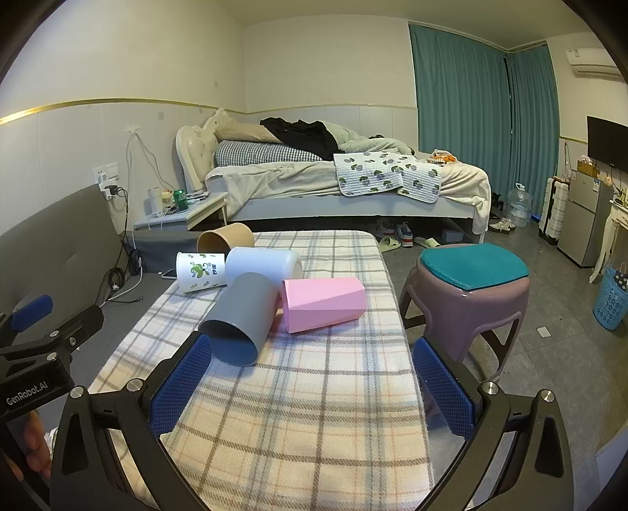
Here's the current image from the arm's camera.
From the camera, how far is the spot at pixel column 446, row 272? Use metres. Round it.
Looks like 0.47 m.

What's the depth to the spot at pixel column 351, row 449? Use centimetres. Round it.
About 16 cm.

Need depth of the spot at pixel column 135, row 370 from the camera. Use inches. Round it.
It's 9 in away.

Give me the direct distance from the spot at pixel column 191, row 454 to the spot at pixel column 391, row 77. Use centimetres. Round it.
approx 332 cm

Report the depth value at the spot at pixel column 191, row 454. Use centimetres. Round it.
The spot at pixel column 191, row 454 sits about 15 cm away.

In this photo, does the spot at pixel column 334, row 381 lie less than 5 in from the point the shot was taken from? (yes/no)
No

